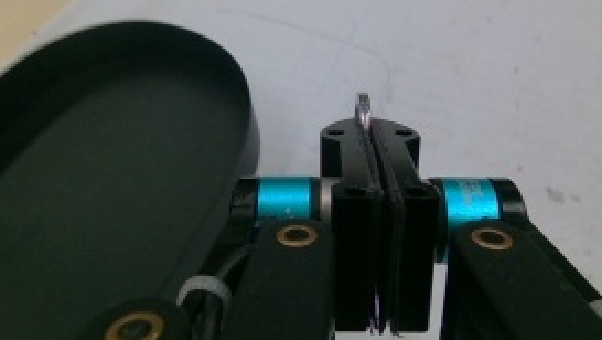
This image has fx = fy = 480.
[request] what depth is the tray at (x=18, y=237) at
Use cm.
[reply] 24.7 cm.
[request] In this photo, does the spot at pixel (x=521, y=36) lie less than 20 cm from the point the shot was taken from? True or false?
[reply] False.
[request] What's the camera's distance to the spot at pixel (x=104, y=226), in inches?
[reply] 9.7 in.
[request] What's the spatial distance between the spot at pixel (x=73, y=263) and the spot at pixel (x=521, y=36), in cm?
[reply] 28.6 cm.
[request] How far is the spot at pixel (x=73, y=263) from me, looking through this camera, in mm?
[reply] 237 mm.
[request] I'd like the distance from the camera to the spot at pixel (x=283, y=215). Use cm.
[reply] 8.6 cm.
